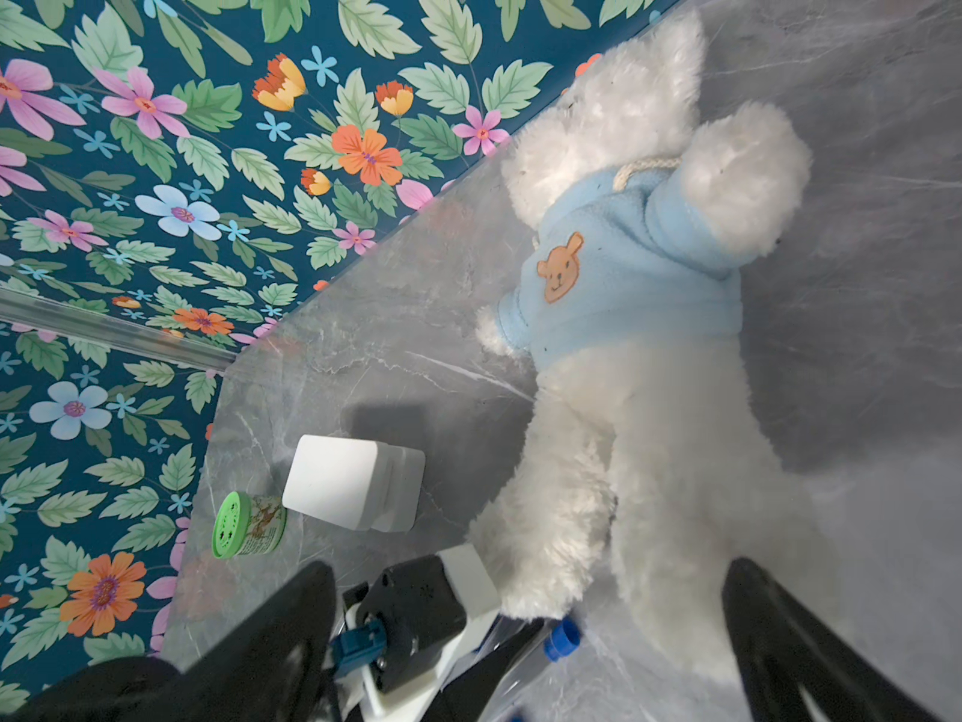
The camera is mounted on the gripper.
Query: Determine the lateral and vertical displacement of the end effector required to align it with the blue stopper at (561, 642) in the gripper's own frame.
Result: Right 24 mm; down 158 mm
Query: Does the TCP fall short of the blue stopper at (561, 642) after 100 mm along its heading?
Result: No
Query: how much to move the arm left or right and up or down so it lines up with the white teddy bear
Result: Right 56 mm; up 65 mm
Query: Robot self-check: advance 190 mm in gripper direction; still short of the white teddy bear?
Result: No
